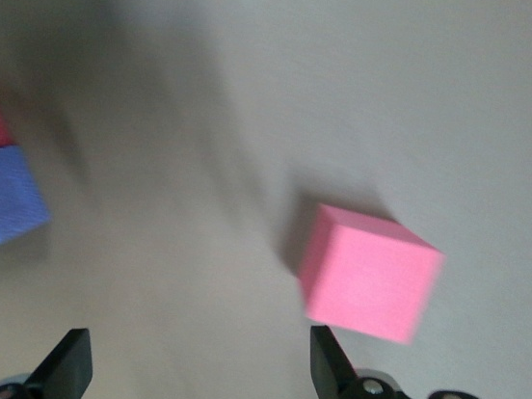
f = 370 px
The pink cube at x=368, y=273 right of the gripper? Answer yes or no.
Yes.
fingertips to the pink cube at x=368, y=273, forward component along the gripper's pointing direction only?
Around 46 millimetres.
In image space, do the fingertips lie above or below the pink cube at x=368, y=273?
Below.
